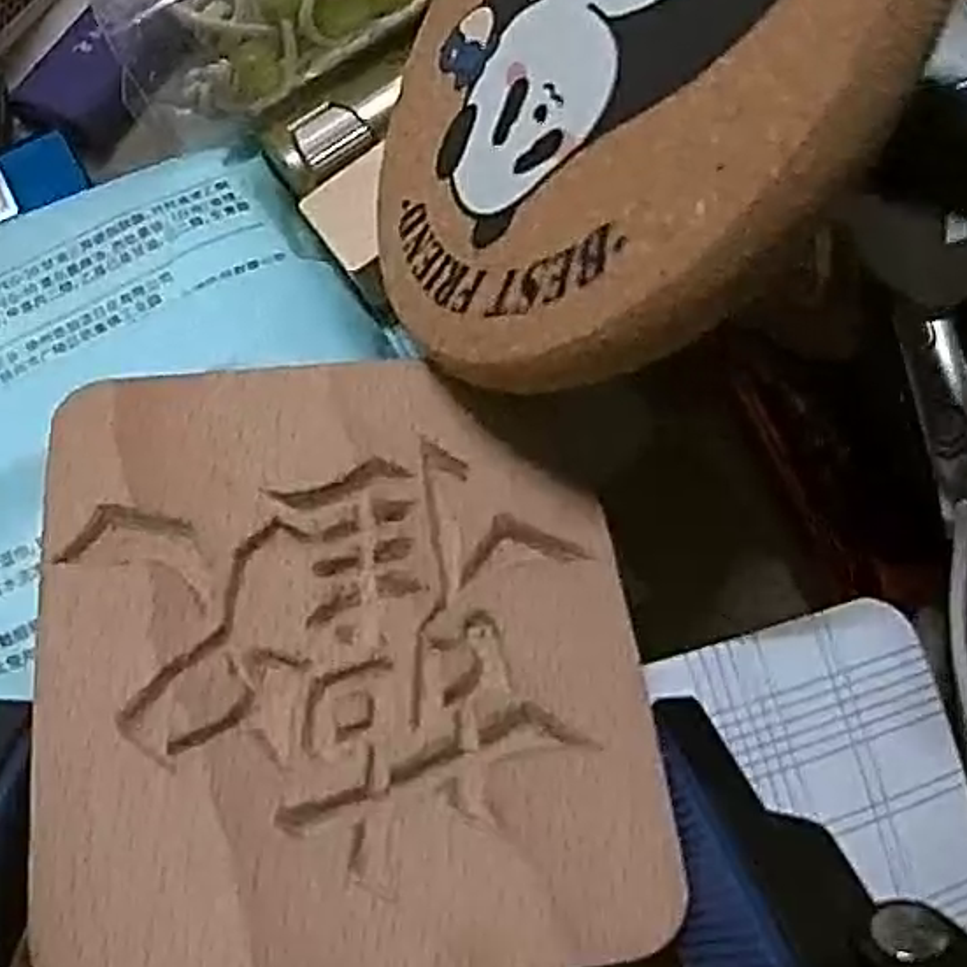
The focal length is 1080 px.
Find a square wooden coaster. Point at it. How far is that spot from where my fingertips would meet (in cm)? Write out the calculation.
Where the fingertips would meet: at (334, 724), depth ≈ 13.1 cm
Square wooden coaster: at (341, 701), depth ≈ 10.1 cm
Ahead = object depth − fingertip depth = 10.1 − 13.1 = -3.0 cm
Right of the fingertips ≈ 0.1 cm
Down from the fingertips ≈ -1.0 cm
Straight-line distance = √(ahead² + right² + down²) = √((-3.0)² + 0.1² + (-1.0)²) = 3.2 cm
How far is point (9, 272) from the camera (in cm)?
15.2
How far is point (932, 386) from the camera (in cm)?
11.8
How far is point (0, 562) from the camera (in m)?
0.137
